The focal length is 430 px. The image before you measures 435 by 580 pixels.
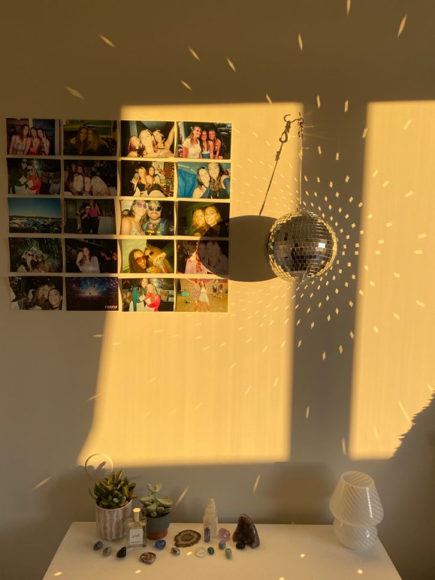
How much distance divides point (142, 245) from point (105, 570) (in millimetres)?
1004

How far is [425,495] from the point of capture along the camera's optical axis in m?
1.56

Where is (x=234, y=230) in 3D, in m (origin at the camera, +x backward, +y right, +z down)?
(-1.49, 0.06, -0.21)

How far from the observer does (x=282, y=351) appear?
1523mm

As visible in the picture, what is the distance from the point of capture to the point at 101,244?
1476 millimetres

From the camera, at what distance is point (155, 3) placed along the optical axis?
1410 millimetres

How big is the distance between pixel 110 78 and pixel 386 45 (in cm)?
93

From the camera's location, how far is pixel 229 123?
4.78 ft

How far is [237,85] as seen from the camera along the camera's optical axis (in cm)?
144

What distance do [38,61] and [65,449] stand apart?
133 cm

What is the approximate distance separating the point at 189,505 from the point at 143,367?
1.75ft

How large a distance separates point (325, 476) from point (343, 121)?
4.12ft

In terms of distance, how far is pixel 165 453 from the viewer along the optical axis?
5.07ft

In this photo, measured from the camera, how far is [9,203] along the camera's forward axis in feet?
4.79

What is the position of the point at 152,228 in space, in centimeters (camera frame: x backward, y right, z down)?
(-148, -22, -21)

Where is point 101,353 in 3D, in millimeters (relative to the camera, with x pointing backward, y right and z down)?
(-1512, -406, 224)

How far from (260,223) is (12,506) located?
4.40ft

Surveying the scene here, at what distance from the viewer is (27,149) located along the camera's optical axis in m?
1.45
